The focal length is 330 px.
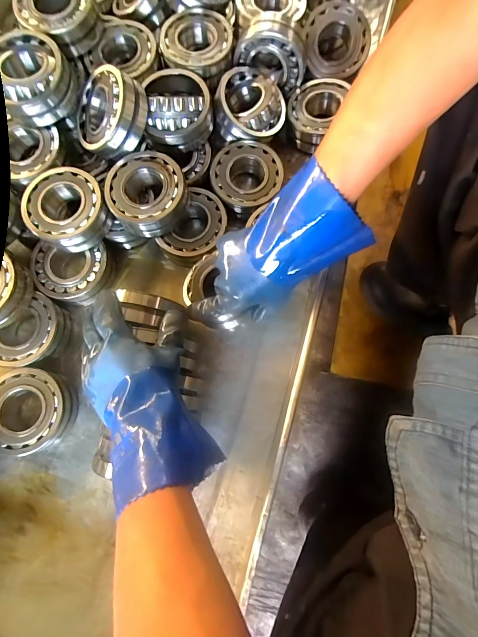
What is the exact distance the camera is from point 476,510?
163 mm

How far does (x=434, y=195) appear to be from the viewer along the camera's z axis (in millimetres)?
417

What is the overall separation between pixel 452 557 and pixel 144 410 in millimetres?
240

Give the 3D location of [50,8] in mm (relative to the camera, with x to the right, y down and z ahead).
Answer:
(-289, -475, 500)

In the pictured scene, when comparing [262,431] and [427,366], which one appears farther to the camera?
[262,431]

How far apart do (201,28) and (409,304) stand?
0.586 metres

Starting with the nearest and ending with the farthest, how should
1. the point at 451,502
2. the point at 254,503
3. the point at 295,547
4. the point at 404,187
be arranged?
1. the point at 451,502
2. the point at 254,503
3. the point at 295,547
4. the point at 404,187

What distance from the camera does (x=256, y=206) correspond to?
513 mm

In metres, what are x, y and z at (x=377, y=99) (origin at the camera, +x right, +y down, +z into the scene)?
(0.116, -0.184, 0.274)

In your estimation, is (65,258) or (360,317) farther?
(360,317)

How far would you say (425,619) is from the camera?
0.178 m

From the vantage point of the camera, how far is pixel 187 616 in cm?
19.1

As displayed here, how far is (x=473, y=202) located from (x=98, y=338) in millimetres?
401

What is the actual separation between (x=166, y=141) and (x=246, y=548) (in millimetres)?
595

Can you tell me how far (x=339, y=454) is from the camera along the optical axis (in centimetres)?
59.2

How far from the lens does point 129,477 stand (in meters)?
0.266

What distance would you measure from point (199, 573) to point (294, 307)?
36.4 centimetres

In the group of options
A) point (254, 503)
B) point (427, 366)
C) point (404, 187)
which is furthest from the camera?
point (404, 187)

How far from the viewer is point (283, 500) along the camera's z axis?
59.0 centimetres

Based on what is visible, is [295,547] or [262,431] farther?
[295,547]

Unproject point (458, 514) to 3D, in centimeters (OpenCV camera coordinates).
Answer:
(11.4, 10.2, 17.0)

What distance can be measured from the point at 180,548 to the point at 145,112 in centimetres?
54.7

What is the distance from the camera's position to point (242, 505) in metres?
0.445
